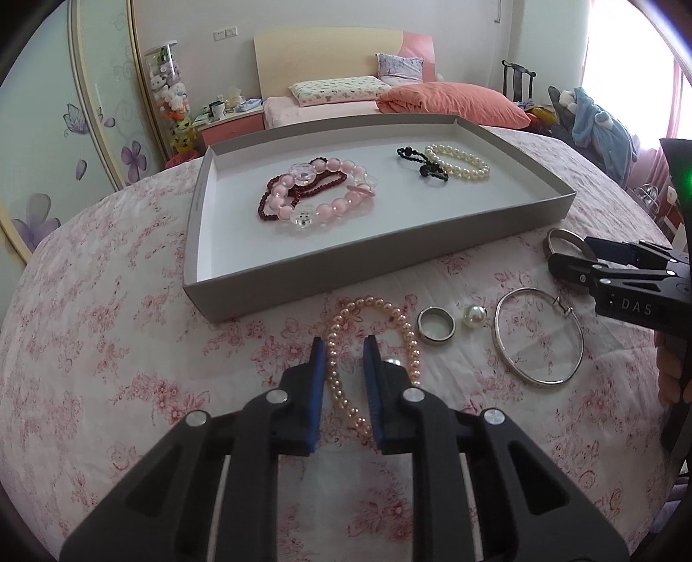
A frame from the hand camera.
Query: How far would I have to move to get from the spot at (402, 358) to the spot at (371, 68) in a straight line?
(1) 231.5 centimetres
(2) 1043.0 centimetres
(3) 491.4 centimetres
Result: 1
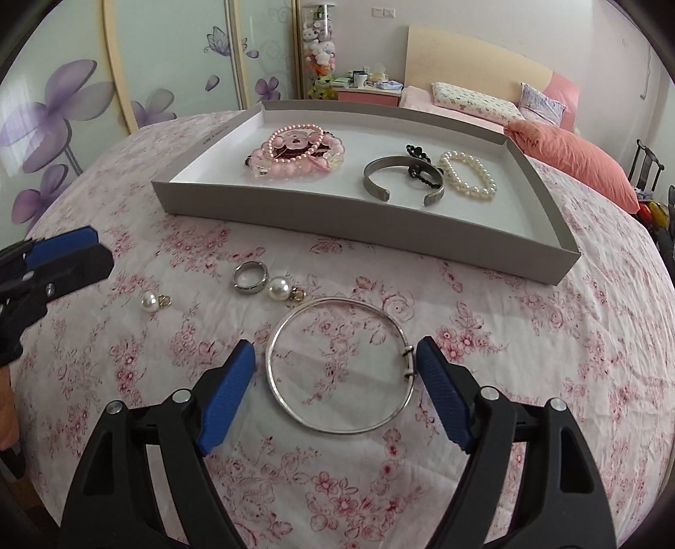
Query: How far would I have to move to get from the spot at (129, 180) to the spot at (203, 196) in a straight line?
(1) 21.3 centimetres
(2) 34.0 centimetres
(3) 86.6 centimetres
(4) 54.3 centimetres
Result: 1
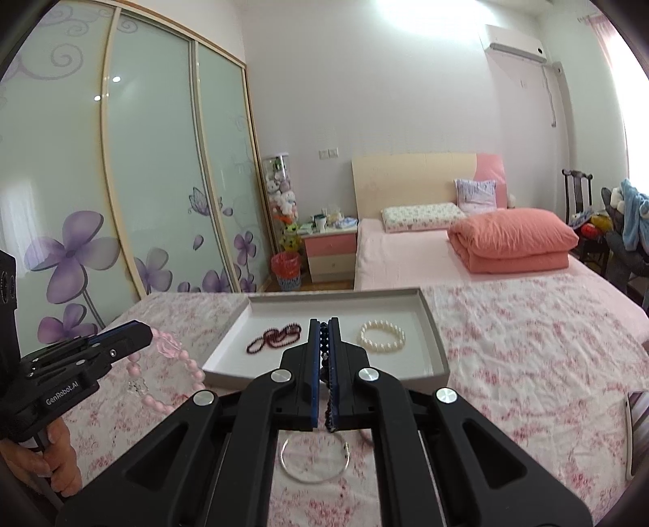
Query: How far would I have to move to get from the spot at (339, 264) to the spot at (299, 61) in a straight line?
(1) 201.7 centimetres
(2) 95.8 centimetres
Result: 1
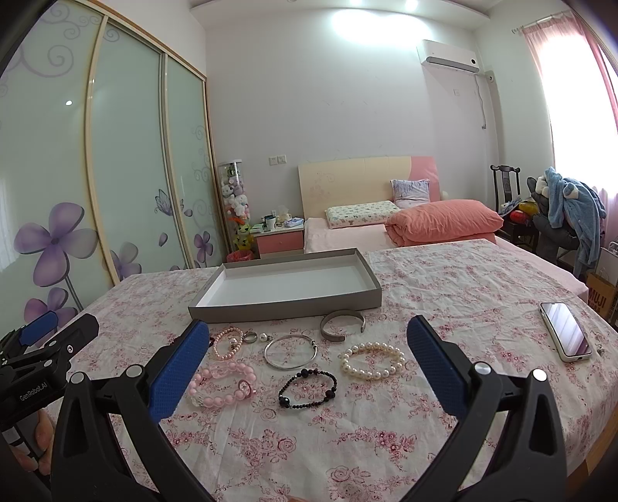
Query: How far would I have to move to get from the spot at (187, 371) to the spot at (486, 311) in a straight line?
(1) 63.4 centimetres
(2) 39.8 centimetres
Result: 2
